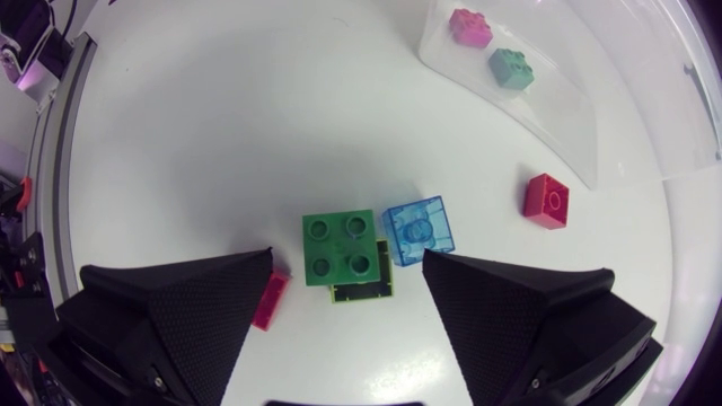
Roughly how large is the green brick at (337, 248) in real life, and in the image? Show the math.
True span ≈ 3.0 cm
Opposite edges: (304, 252), (375, 245)
Span in the image = sqrt((375 - 304)^2 + (252 - 245)^2) = 71 px
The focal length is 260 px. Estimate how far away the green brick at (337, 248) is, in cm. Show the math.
Distance from the camera = focal length * true span / span in the image = 260 * 3.0 / 71 = 11.0 cm
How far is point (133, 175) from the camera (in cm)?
14.6
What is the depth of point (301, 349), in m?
0.130
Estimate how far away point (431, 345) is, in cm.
13.5
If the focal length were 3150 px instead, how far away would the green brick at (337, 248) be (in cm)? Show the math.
Distance from the camera = focal length * true span / span in the image = 3150 * 3.0 / 71 = 133.1 cm
